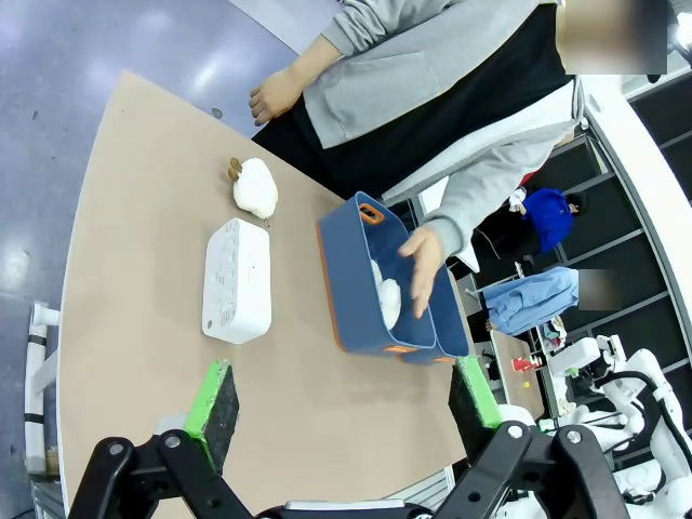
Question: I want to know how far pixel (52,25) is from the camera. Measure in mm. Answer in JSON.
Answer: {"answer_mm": 1128}

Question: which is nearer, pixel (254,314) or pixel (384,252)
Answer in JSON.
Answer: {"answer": "pixel (254,314)"}

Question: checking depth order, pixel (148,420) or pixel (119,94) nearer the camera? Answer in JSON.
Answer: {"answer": "pixel (148,420)"}

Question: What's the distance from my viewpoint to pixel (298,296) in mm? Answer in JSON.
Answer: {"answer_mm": 583}

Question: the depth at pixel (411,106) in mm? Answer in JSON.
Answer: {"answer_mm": 672}

